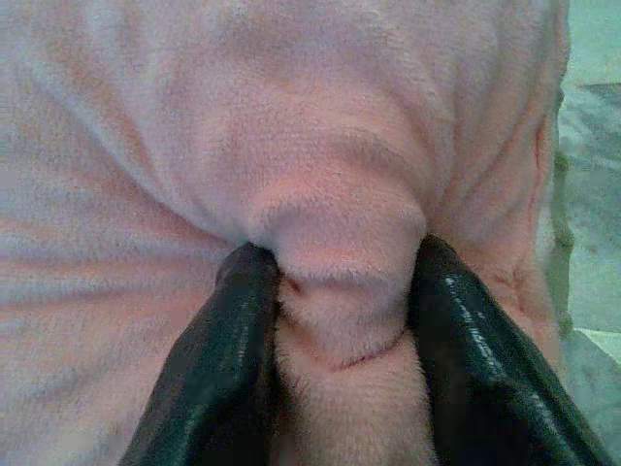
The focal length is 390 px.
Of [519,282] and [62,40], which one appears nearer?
[62,40]

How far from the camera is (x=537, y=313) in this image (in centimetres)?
10.8

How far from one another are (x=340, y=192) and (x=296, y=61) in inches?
1.17

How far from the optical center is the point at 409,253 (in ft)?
0.237

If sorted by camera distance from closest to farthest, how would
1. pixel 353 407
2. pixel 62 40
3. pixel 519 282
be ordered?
pixel 353 407
pixel 62 40
pixel 519 282

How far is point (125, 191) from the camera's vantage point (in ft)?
0.310

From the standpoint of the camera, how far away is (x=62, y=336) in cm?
9.4

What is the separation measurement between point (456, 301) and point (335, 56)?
0.168 feet

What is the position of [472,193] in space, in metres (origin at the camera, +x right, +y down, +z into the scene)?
(0.043, -0.010, 0.107)

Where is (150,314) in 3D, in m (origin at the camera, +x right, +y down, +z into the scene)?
(-0.039, 0.020, 0.096)

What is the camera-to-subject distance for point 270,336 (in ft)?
0.221

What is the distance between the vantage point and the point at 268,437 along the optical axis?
6.6cm

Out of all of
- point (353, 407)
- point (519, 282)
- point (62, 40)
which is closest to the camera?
point (353, 407)

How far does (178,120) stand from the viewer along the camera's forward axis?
8.1 cm

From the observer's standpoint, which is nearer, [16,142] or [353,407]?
[353,407]

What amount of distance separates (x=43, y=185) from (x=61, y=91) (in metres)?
0.023

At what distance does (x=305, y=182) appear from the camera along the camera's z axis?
0.228ft

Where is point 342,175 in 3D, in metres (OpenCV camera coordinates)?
(0.005, -0.009, 0.068)

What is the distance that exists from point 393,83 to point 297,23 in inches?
0.87

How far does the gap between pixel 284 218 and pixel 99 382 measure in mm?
60

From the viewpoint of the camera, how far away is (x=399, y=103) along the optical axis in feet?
0.255

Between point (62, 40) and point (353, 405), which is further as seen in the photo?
point (62, 40)

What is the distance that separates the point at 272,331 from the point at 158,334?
0.040 metres
